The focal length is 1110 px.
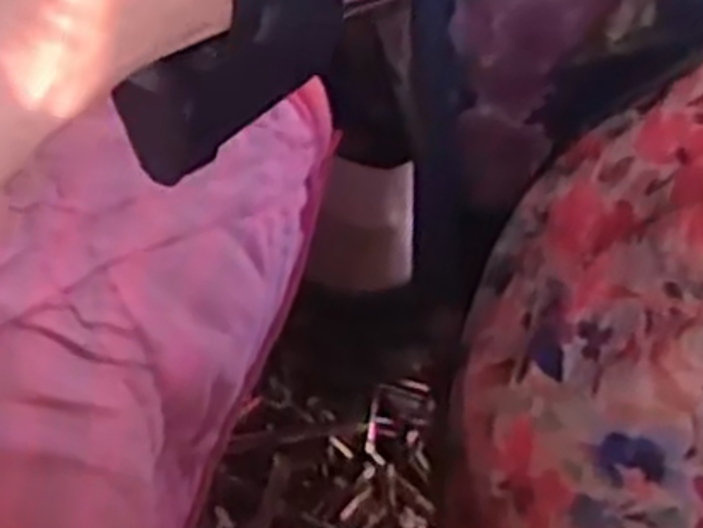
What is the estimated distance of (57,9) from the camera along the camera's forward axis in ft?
0.915

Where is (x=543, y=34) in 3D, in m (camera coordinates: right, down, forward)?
(0.079, -0.099, 0.531)

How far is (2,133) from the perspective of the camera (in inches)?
10.99

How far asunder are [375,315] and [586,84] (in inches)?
11.21

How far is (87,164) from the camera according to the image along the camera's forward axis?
0.377 m

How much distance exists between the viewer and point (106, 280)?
1.215 ft

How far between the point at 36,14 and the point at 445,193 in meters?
0.304

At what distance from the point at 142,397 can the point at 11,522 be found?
0.203 ft

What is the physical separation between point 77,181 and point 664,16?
28.0cm

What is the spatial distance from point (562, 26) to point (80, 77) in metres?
0.297

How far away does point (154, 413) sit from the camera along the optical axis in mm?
372

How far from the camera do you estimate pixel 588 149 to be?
0.501 m

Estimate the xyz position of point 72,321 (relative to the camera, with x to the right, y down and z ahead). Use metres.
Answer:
(-0.092, 0.019, 0.364)

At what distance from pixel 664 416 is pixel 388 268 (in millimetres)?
404

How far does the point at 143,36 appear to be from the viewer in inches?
11.34

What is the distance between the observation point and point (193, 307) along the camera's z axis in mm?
394

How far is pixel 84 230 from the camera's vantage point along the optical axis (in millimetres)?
375

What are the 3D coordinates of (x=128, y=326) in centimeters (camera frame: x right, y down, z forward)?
(-7.4, 2.1, 37.0)
